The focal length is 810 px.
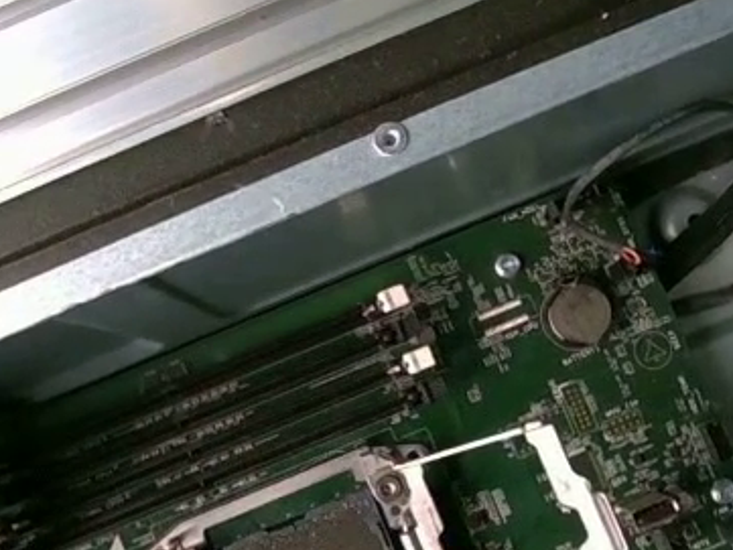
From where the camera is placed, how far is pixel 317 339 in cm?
26.1

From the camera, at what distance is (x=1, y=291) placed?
0.116 metres

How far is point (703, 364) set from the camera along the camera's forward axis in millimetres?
276

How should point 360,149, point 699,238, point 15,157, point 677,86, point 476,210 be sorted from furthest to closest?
point 15,157 → point 699,238 → point 476,210 → point 677,86 → point 360,149

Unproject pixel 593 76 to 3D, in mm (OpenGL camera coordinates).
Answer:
(33, 29, -120)

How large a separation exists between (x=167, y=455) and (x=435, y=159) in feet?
0.567

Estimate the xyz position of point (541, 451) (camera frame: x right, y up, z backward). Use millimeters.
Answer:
(47, -48, -216)

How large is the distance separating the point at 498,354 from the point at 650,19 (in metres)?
0.155

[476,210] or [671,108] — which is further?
[476,210]

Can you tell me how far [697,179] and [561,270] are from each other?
63mm

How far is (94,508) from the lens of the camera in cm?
25.5

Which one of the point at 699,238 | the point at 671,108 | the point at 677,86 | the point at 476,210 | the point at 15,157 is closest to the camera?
the point at 677,86

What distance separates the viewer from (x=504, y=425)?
0.851ft

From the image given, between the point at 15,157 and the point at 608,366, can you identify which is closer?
the point at 608,366

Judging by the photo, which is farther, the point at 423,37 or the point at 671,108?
the point at 671,108

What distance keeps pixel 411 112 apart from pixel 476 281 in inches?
5.94

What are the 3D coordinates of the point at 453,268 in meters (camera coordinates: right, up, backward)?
(0.029, 0.001, -0.266)

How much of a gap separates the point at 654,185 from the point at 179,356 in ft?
0.569

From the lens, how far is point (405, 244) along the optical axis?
261 millimetres

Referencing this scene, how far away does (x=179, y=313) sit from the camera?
220 mm

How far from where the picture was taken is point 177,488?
256mm

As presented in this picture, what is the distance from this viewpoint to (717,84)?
0.221 m

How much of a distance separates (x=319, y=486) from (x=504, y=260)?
0.095 m
